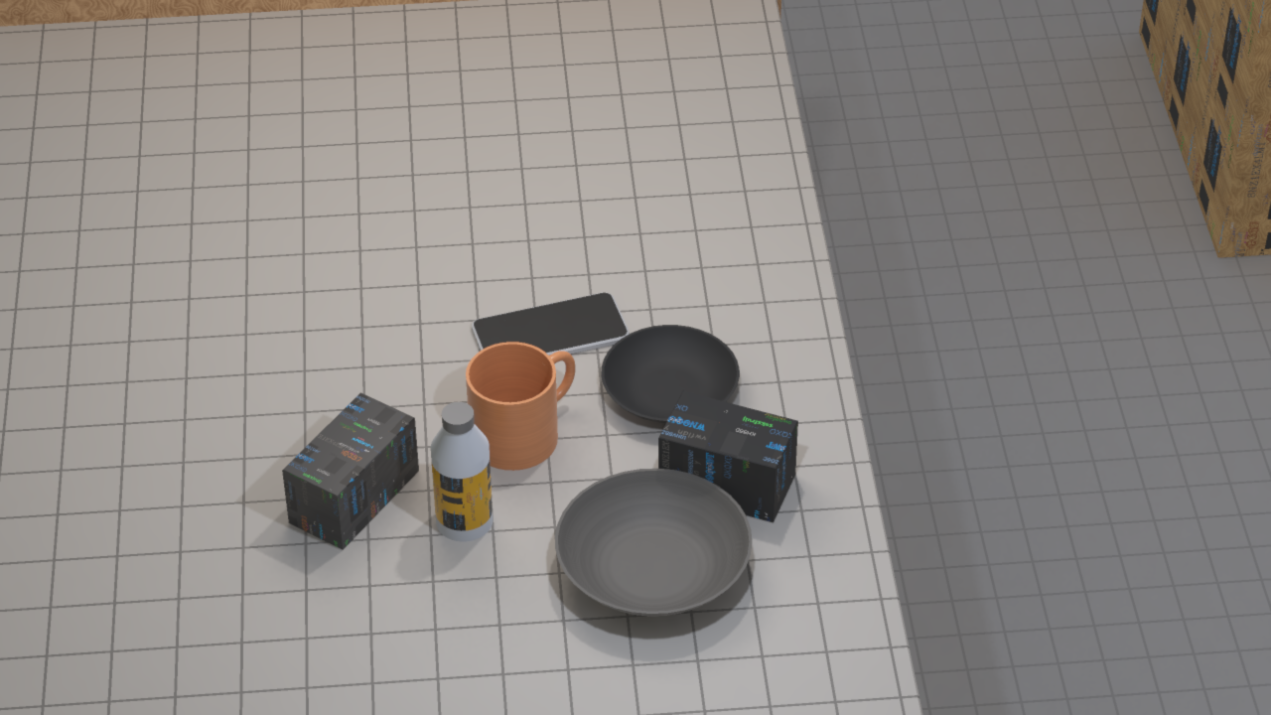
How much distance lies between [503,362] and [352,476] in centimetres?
21.3

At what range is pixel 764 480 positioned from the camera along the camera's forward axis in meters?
2.753

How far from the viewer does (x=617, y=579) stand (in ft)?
8.964

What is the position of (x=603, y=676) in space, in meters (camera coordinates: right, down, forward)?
(-0.030, 0.292, 2.651)

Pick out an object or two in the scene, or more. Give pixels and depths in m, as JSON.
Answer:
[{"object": "phone", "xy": [557, 325], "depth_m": 2.980}]

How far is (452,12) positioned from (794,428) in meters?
0.847

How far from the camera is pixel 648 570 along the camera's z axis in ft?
8.990

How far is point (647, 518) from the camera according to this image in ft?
9.130

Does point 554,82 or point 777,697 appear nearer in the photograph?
point 777,697

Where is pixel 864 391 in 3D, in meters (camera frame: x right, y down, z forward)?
(0.319, 0.048, 4.040)

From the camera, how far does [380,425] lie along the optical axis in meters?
2.781

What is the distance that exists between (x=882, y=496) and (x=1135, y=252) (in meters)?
0.633

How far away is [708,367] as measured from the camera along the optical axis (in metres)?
2.933

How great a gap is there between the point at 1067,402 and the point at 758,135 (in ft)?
3.225

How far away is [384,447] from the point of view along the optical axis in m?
2.760

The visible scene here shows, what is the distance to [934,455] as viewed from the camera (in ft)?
12.960

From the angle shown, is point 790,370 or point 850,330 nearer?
point 790,370

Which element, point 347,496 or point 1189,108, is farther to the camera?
point 1189,108
